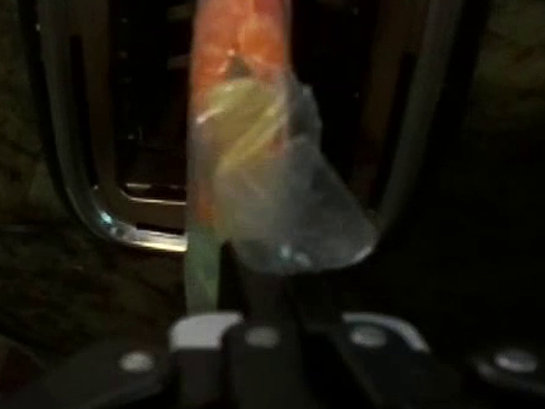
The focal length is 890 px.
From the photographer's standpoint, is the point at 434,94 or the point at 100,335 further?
the point at 100,335

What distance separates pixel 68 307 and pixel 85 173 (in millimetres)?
327

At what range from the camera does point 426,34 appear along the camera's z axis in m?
0.295

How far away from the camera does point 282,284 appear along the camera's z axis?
15.2cm

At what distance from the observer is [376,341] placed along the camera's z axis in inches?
5.22

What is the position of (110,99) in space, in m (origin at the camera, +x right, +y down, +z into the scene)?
(-0.058, -0.038, 0.317)

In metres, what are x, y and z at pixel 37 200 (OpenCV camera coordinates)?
(-0.156, -0.003, 0.578)

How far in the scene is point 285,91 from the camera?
0.561ft

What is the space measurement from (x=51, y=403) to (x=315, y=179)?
0.233ft

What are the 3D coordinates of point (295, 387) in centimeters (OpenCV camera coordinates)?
(0.3, 2.3, 11.6)

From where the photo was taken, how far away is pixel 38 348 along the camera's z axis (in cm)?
67.1

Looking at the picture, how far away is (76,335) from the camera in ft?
2.170

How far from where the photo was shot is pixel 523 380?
12.4 cm

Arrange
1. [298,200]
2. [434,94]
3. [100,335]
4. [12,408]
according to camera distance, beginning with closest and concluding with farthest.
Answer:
[12,408]
[298,200]
[434,94]
[100,335]

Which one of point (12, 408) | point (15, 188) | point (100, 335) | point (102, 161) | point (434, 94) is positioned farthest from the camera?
point (100, 335)

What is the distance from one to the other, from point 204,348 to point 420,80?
191 millimetres

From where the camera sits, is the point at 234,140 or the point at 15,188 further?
the point at 15,188

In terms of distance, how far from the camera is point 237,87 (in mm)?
172

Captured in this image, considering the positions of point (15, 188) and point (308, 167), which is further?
point (15, 188)

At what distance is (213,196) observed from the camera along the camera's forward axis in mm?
166

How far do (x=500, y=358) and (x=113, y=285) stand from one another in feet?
1.697

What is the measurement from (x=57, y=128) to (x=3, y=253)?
31.3 centimetres
